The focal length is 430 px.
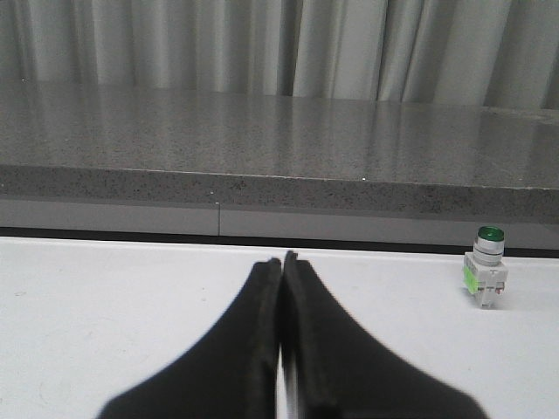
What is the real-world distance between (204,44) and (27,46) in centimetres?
43.8

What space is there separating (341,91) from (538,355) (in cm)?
81.4

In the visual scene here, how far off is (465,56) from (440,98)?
0.385 ft

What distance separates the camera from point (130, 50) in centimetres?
108.8

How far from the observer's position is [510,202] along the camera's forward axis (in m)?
0.518

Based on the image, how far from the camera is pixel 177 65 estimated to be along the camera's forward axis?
1.085 m

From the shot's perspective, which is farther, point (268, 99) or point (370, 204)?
point (268, 99)

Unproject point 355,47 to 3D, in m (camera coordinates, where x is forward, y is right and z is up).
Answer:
(1.042, 0.181, 0.346)

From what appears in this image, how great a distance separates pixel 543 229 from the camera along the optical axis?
0.542 meters

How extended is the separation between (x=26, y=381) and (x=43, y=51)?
0.949 meters

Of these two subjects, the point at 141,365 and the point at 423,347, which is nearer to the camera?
the point at 141,365

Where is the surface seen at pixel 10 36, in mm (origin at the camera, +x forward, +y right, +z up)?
(1056, -662, 377)

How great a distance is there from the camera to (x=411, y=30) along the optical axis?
1032mm

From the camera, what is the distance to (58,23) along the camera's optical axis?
105.1 centimetres

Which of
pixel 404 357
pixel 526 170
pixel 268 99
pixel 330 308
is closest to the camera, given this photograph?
pixel 330 308

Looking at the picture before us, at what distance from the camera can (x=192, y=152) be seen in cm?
58.4

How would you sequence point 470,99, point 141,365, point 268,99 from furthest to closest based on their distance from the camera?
point 470,99, point 268,99, point 141,365

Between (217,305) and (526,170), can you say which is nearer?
(217,305)

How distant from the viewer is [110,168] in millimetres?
502

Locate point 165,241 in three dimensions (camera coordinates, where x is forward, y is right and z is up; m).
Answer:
(0.546, -0.146, -0.065)

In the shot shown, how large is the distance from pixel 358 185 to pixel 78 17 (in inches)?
35.96

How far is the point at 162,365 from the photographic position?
1.152 feet

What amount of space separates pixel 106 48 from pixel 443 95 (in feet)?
2.861
